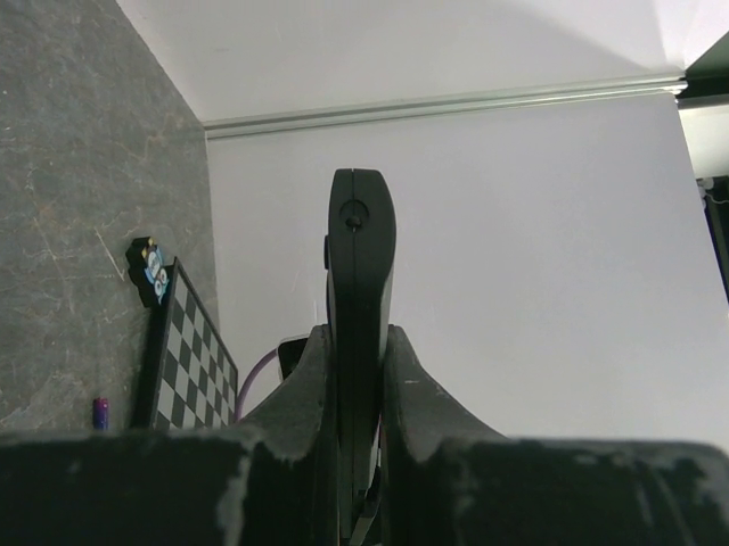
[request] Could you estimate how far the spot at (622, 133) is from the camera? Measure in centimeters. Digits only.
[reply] 96.2
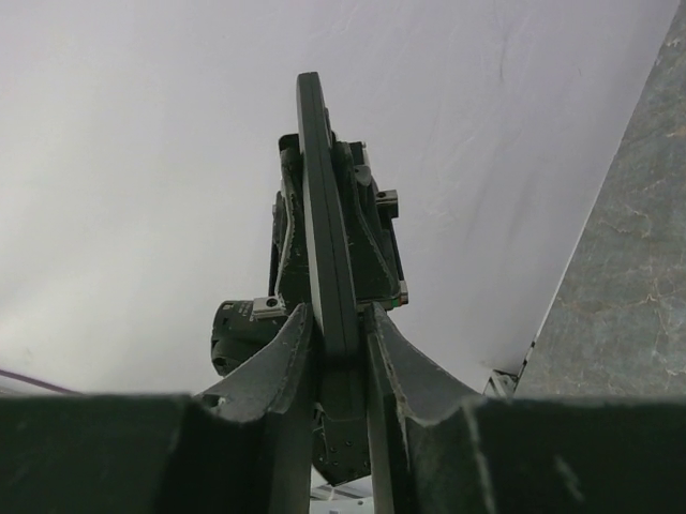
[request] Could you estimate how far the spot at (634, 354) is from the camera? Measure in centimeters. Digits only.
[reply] 41.0
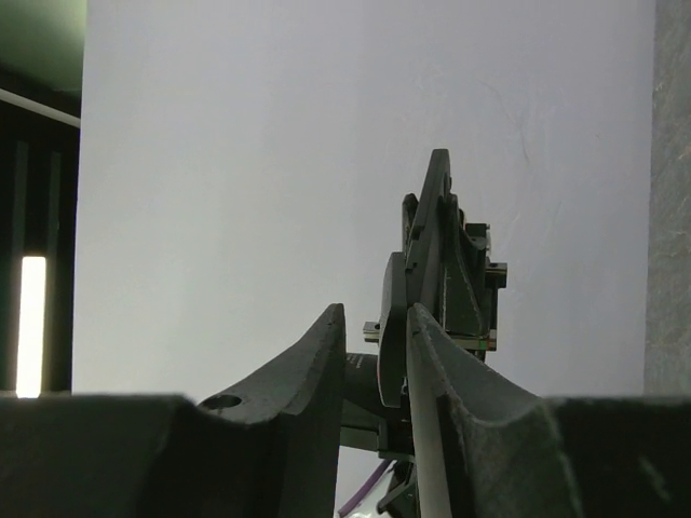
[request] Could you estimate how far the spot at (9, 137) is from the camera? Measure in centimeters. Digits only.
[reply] 197.6
